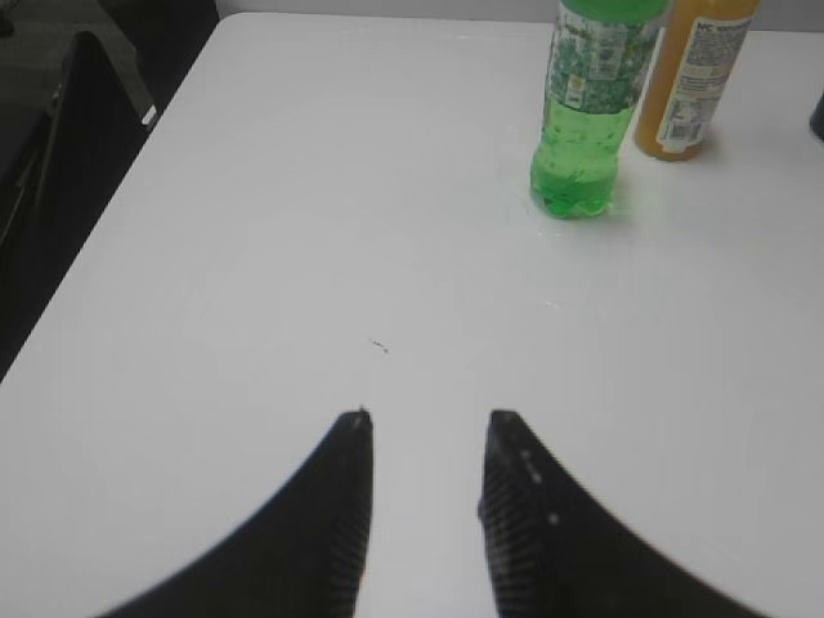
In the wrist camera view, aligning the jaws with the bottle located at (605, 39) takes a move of 4.0 in to the right and 3.1 in up.
